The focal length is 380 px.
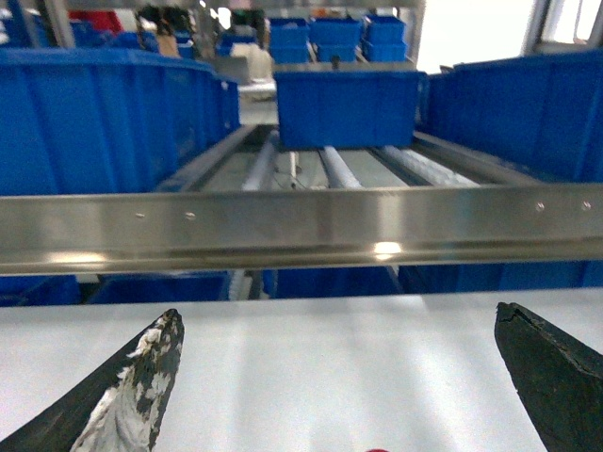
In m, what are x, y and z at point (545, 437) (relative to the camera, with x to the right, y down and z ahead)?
(0.053, 0.046, 0.085)

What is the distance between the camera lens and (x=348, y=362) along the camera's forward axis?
439mm

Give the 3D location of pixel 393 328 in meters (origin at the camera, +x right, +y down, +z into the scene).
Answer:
(0.106, 0.121, 0.486)

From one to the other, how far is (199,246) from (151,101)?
7.37 inches

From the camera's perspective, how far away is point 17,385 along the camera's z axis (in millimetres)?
417

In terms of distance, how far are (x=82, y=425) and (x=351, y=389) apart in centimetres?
37.9

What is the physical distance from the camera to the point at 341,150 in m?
0.928

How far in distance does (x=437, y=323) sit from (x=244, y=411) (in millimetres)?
265

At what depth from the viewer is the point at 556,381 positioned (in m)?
0.081

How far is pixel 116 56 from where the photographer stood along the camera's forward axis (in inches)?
14.88

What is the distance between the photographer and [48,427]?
62 millimetres

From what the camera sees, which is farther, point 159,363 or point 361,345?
point 361,345

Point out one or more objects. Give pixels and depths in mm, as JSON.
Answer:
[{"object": "blue bin", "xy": [105, 117], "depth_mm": 399}]

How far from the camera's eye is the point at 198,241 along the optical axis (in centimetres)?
44.8

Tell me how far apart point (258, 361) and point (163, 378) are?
0.373 m

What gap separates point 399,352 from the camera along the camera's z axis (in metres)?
0.452

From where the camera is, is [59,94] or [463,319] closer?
[59,94]

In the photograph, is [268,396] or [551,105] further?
[551,105]
